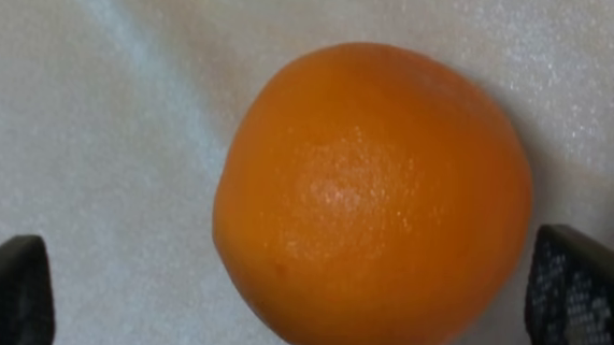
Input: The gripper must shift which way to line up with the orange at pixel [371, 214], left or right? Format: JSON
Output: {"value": "right"}
